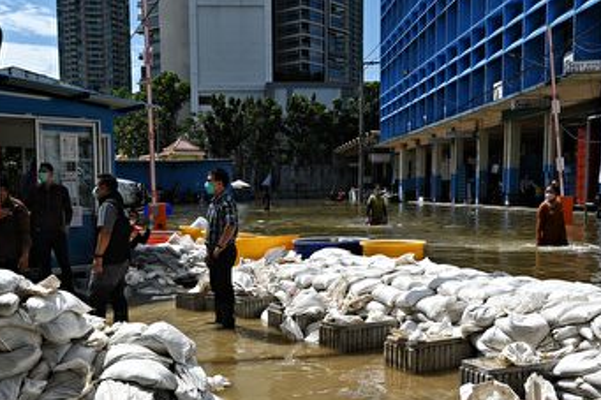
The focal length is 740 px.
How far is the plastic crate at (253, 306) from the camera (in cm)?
764.5
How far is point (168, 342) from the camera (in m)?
4.660
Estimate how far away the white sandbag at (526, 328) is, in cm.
510.2
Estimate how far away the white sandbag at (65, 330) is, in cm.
443.8
